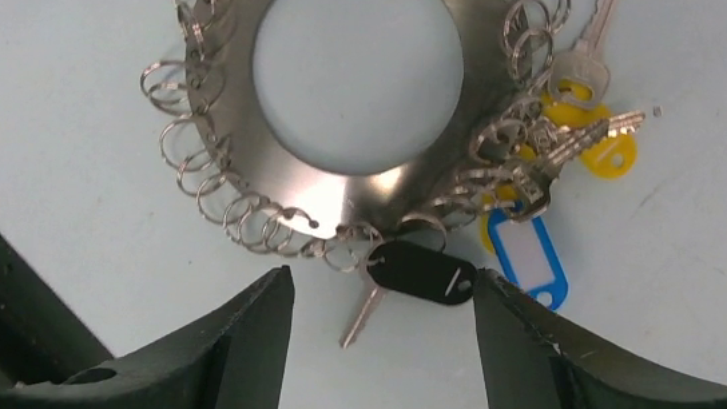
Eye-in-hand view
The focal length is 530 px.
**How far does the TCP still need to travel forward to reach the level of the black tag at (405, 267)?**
4.2 cm

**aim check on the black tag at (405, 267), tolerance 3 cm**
No

